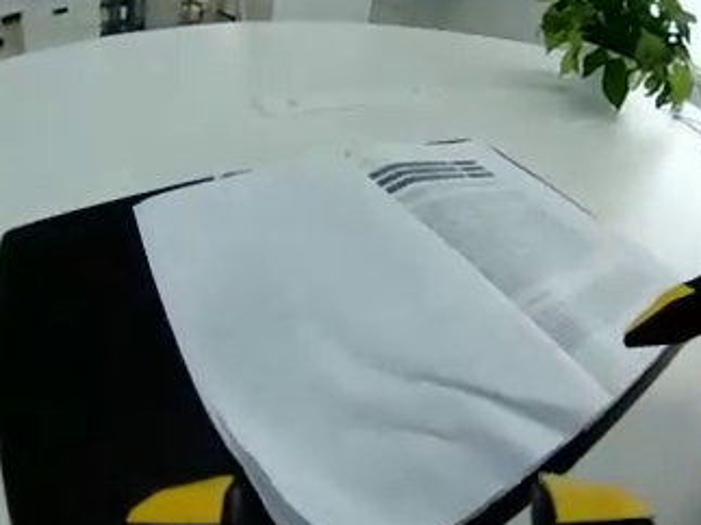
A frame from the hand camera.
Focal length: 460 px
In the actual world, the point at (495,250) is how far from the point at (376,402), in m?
around 0.160 m
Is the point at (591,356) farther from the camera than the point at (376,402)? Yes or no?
yes
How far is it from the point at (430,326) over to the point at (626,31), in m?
around 0.818 m
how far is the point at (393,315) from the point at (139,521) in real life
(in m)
around 0.193 m
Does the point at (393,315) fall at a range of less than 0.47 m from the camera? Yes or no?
yes
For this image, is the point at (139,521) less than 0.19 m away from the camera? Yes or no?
yes
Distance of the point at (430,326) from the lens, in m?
around 0.254 m
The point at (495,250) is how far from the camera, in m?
around 0.317 m
